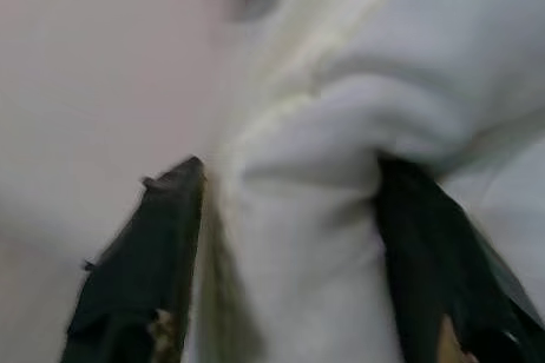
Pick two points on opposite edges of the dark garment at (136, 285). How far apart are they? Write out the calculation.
Real size ≈ 1.6 cm
Opposite edges: (87, 277), (189, 294)
Size in the image = √((189 − 87)² + (294 − 277)²) = 103 px
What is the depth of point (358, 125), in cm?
8.1
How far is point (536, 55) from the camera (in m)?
0.08
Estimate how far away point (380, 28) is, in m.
0.08
